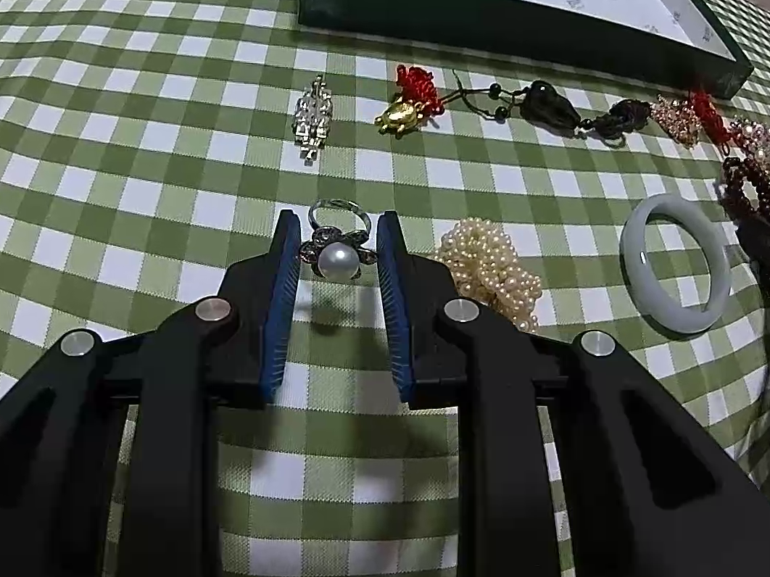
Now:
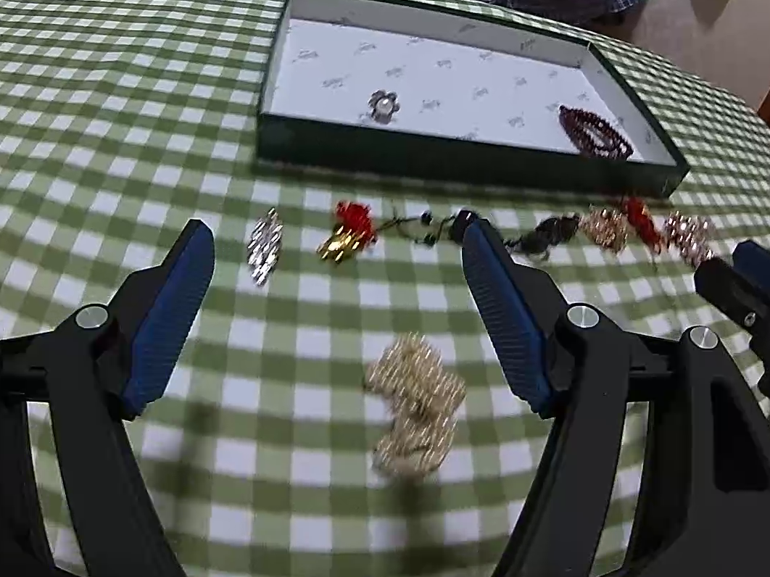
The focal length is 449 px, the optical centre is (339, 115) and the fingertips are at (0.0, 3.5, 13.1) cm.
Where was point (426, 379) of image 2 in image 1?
[495, 268]
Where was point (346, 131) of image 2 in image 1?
out of view
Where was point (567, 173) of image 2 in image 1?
[636, 57]
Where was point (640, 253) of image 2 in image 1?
[711, 151]
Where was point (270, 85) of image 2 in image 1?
out of view
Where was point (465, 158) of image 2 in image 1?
[533, 30]
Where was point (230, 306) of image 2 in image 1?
[272, 187]
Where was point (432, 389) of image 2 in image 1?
[504, 282]
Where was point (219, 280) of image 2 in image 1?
[258, 159]
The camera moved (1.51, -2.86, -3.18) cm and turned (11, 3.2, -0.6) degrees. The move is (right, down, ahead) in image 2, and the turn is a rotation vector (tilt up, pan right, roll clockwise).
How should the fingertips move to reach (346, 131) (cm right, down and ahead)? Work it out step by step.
Same point in image 1: out of view, so can't triangulate
Depth ≈ 24.7 cm
Right of the camera = (x - centre x) · depth / focal length = (346 - 339) · 24.7 / 449 = 0.4 cm
Down from the camera = (y - centre y) · depth / focal length = (131 - 115) · 24.7 / 449 = 0.9 cm
Offset = (right, down, depth) - fingertips = (0.4, 0.9, 24.7) - (0.0, 3.5, 13.1) = (0.4, -2.6, 11.6) cm
Is that point where the fingertips would close? no
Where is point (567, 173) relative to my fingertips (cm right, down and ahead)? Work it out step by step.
Same point in image 1: (636, 57)
Lens distortion: too large to triangulate
Depth ≈ 26.9 cm
Right of the camera ≈ 15.1 cm
Down from the camera ≈ 3.9 cm
Offset = (right, down, depth) - fingertips = (15.1, 3.9, 26.9) - (0.0, 3.5, 13.1) = (15.1, 0.4, 13.8) cm
Is that point where the fingertips would close? no
